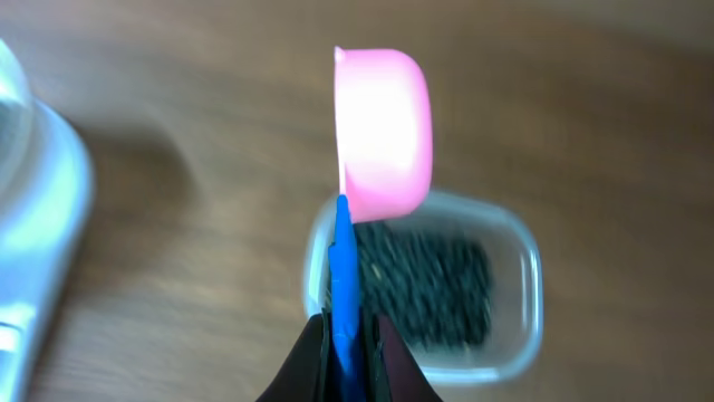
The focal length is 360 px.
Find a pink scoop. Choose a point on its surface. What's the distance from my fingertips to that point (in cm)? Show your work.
Where the fingertips would meet: at (352, 333), depth ≈ 9.5 cm
Pink scoop: at (383, 111), depth ≈ 12.4 cm
Ahead = object depth − fingertip depth = 12.4 − 9.5 = 2.9 cm
Right of the fingertips ≈ 1.0 cm
Down from the fingertips ≈ -6.5 cm
Distance = √(ahead² + right² + down²) = √(2.9² + 1.0² + (-6.5)²) = 7.2 cm
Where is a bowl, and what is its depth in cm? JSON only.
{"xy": [450, 213], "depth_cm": 26.0}
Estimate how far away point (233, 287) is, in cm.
27.9
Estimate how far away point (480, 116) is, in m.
0.371
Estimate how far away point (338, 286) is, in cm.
8.5
